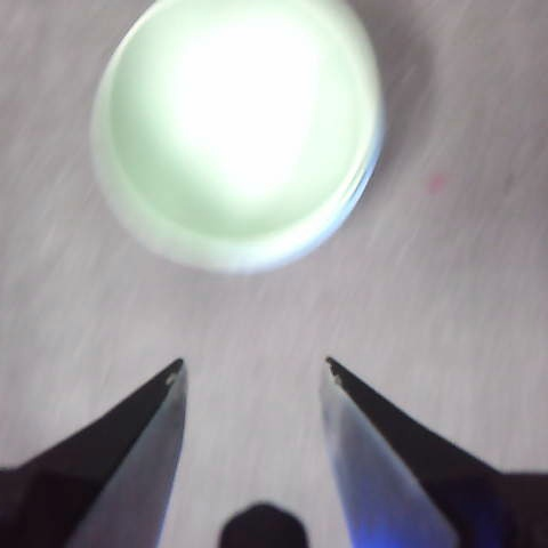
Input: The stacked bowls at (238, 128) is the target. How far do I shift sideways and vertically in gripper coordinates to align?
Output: 0.010 m to the left, 0.041 m up
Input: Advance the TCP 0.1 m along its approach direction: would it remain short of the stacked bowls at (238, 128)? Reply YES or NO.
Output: YES
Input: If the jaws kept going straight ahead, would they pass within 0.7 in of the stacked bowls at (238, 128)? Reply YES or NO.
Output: NO
